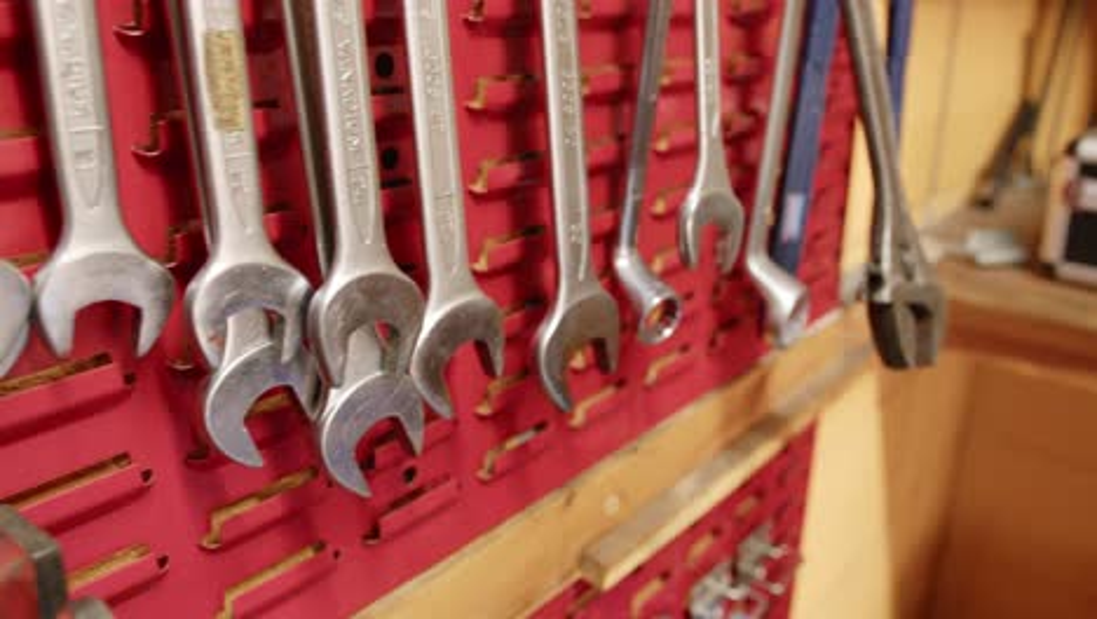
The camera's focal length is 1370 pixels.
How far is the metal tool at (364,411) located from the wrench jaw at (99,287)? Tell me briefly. Estimated: 11.4 centimetres.
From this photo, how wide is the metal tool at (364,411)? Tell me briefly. 5.1 centimetres
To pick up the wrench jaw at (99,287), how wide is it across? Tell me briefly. Approximately 4.3 centimetres.
